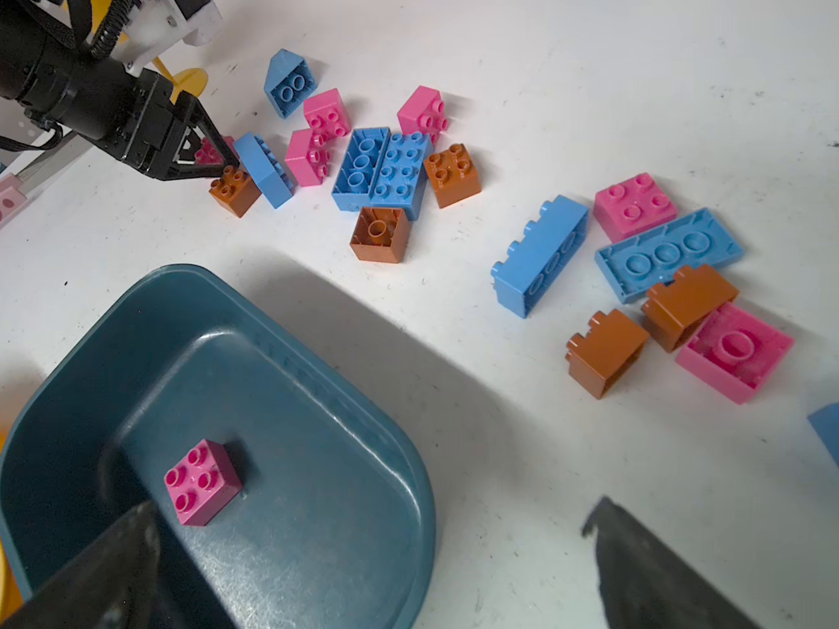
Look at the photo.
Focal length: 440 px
In this image, the brown brick at pixel (234,190) sits on the gripper's left.
The forward offset of the brown brick at pixel (234,190) from the gripper's fingertips along the approach axis is 12.1 inches.
